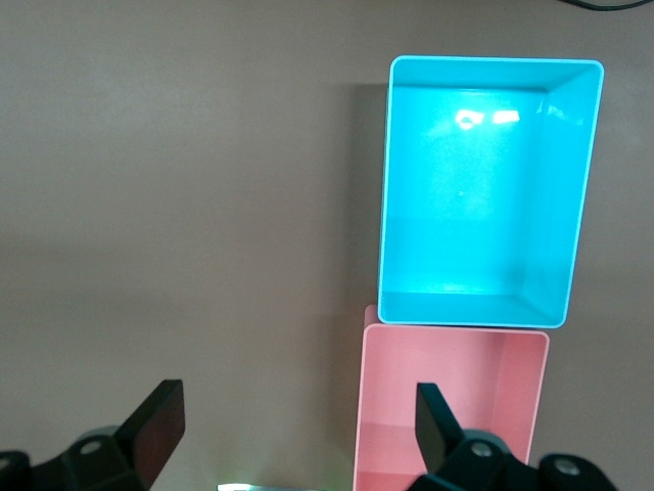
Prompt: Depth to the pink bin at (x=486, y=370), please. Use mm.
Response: The depth is 618 millimetres.

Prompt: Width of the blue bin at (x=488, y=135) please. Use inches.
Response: 9.7 inches

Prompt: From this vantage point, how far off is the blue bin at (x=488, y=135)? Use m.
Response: Around 0.546 metres.

